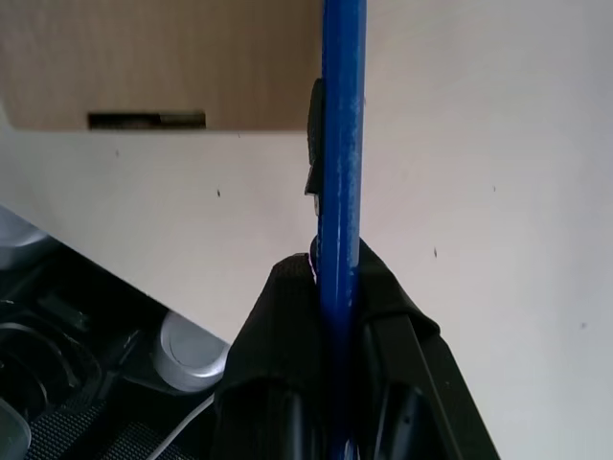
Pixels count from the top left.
> Length of the straight line joining the blue cutter at pixel (342, 145) and the spot at (301, 320)?
Roughly 31 mm
> Distance from camera: which is greater, the blue cutter at pixel (342, 145) or the spot at (28, 278)?
The spot at (28, 278)
> Which has the larger distance to the camera, the spot at (222, 193) or the spot at (301, 320)?
The spot at (222, 193)
> Is the spot at (357, 178) more distant from the camera than 100 mm?
No
> Is the spot at (331, 84) at less than 120 mm from the camera?
Yes
> Estimate the true distance between the spot at (334, 239) and the spot at (331, 84).
Roughly 27 mm
> How much distance separates the camera from the spot at (334, 75)?
Roughly 65 mm
> Estimate depth: the spot at (334, 239).
Roughly 66 mm
